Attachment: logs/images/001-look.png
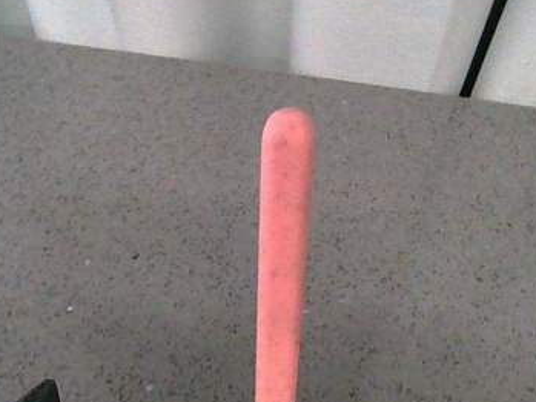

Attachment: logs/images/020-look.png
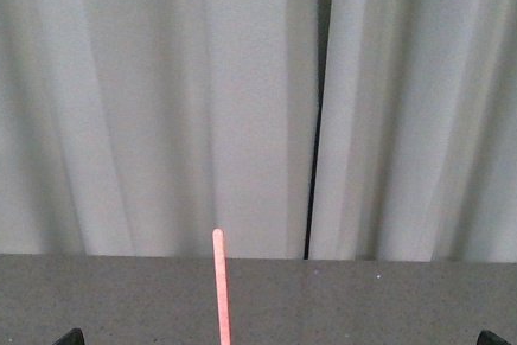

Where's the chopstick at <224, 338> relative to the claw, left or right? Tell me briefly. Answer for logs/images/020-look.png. From what I can see, left.
